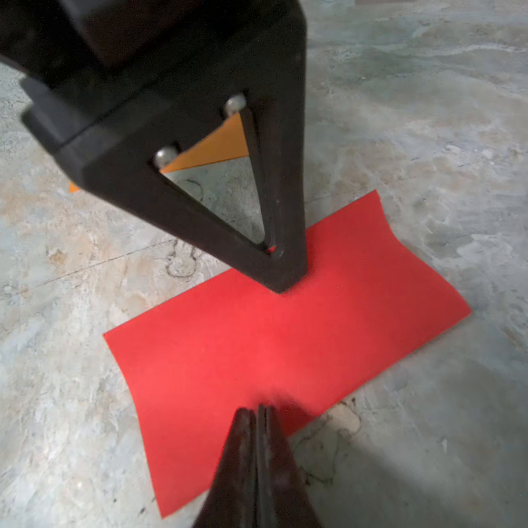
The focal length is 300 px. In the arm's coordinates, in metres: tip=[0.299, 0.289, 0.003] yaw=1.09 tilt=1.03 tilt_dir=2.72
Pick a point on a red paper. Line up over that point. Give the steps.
Red paper: pixel (277, 353)
Going straight down, the gripper lands at: (253, 430)
Error right in the image ≈ 0.009 m
Error up in the image ≈ 0.024 m
Image right, in the arm's axes = (cos(yaw), sin(yaw)) = (cos(1.09), sin(1.09)) = (0.462, 0.887)
Image up, in the arm's axes = (-sin(yaw), cos(yaw)) = (-0.887, 0.462)
Move = error right × image right + error up × image up = 0.009 × (0.462, 0.887) + 0.024 × (-0.887, 0.462) = (-0.017, 0.019) m
Goal = tip + move = (0.299, 0.289) + (-0.017, 0.019) = (0.282, 0.308) m
Distance to move = √((-0.017)² + 0.019²) = 0.025 m
Lined up to begin with (within 0.02 m)? 0.025 ≥ 0.02, so no
